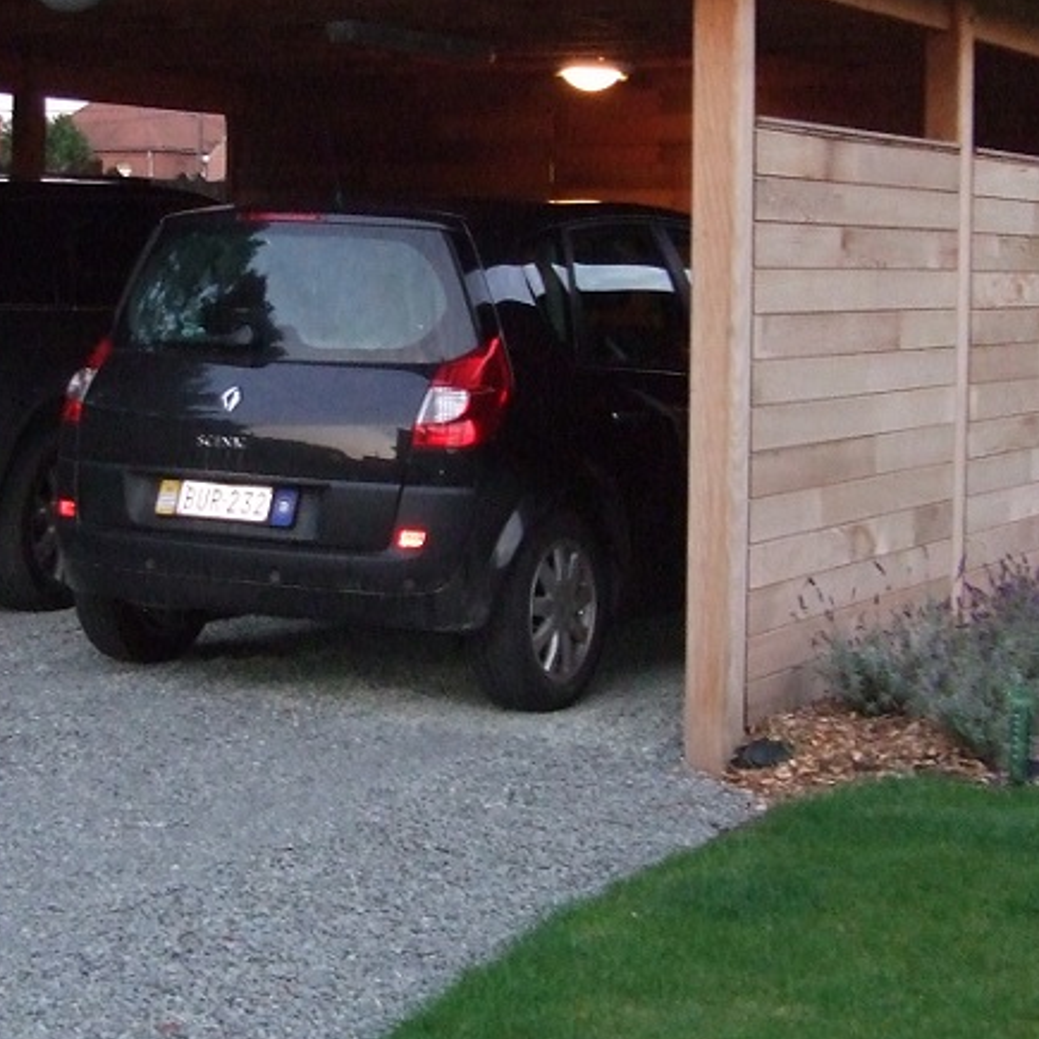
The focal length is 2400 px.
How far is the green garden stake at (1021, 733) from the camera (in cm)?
684.8
